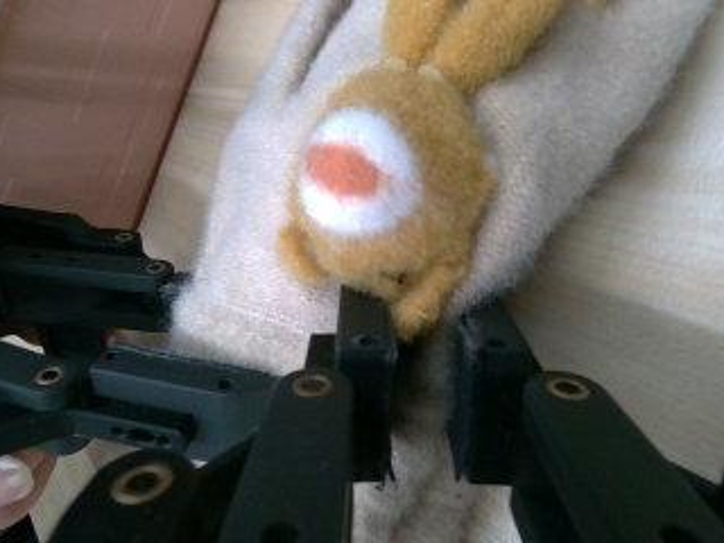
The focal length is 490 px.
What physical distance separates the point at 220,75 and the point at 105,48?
45 mm

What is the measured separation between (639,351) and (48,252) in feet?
0.51

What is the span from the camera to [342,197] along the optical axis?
0.09 m

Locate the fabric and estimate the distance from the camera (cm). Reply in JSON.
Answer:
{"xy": [421, 385], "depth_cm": 8.9}

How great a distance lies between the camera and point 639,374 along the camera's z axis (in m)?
0.09

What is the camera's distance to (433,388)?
0.289ft

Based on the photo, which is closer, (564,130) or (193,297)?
(564,130)

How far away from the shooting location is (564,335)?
0.328 feet

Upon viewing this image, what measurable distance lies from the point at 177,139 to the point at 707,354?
216 mm

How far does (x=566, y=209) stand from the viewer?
0.299 feet

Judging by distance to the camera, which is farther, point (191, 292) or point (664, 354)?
point (191, 292)

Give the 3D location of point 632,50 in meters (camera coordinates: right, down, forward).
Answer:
(0.045, -0.037, 0.082)

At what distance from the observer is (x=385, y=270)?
89 millimetres

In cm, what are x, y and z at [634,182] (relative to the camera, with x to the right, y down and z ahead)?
(5.3, -1.8, 9.6)

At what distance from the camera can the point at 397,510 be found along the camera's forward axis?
0.09 m

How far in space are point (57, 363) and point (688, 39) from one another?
0.462ft

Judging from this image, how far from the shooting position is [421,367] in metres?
0.09
